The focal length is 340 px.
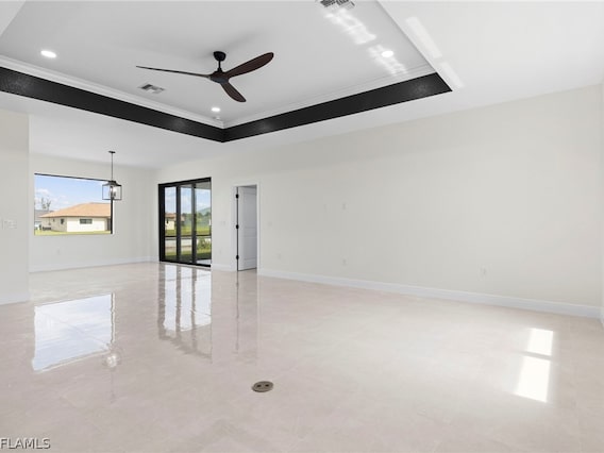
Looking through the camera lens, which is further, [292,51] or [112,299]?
[112,299]

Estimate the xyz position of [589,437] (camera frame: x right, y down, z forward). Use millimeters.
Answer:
(1582, 1159, 1810)

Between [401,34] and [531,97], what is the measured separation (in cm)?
222

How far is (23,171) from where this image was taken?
5219mm

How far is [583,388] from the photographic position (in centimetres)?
232

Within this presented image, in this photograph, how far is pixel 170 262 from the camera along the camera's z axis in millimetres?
10054

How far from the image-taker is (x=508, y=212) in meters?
4.53

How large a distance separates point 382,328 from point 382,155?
3102mm

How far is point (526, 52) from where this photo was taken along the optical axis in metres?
3.32

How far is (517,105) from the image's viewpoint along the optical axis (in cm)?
448

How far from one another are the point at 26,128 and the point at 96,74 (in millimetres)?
1634

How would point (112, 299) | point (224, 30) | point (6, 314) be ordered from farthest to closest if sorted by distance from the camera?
point (112, 299) → point (6, 314) → point (224, 30)

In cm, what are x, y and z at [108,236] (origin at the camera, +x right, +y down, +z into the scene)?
(-532, 28, 964)

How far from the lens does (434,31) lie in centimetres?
300

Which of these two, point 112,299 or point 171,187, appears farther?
point 171,187

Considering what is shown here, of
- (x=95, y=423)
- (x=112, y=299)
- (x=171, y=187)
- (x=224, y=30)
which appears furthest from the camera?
(x=171, y=187)

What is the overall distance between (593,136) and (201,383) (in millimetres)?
5011

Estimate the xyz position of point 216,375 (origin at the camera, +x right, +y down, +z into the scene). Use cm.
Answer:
(-65, 114, 263)

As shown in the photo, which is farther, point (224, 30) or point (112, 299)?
point (112, 299)

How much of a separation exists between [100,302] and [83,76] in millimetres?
3123

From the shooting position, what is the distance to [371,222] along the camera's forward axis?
5898 mm

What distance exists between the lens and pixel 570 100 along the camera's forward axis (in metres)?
4.11

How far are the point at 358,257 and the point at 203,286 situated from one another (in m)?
2.90
